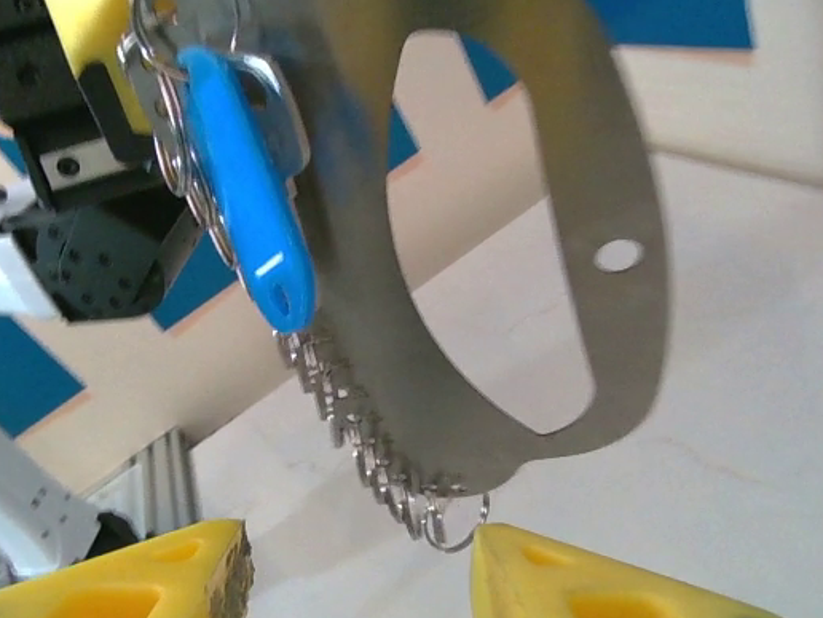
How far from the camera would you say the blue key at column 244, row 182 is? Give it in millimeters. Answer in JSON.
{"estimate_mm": 99}
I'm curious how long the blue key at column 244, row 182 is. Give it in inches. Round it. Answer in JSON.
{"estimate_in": 2}
